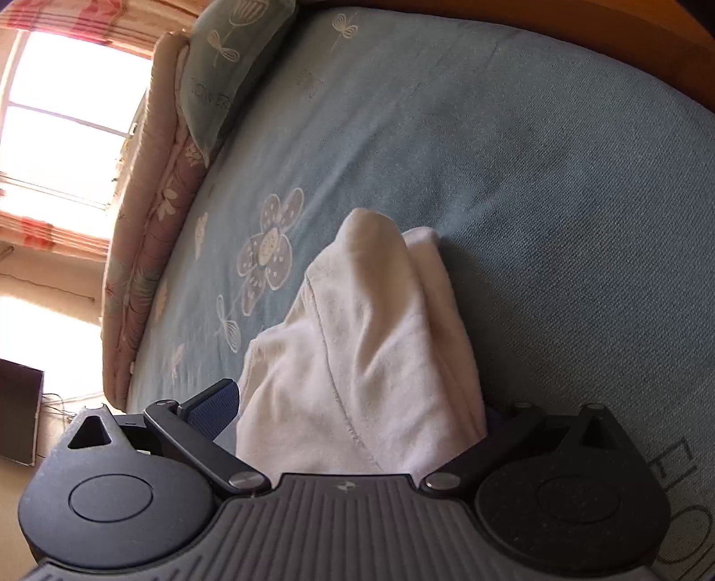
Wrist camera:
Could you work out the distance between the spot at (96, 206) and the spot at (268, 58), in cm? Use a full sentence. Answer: The 3D distance between the spot at (96, 206) and the spot at (268, 58) comes to 261.7 cm.
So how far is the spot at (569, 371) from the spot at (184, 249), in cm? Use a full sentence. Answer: The distance of the spot at (569, 371) from the spot at (184, 249) is about 85.1 cm.
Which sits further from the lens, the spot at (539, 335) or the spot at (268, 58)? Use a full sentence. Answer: Comparing how far the spot at (268, 58) and the spot at (539, 335) are from the camera, the farther is the spot at (268, 58).
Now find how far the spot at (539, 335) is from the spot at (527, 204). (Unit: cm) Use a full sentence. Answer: The real-world distance between the spot at (527, 204) and the spot at (539, 335) is approximately 6.3 cm.
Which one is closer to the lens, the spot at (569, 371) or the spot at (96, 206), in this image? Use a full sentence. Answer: The spot at (569, 371) and the spot at (96, 206) differ in depth, and the closer of them is the spot at (569, 371).
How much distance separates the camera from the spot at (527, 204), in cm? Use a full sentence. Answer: From the lens, the spot at (527, 204) is about 13.7 cm away.
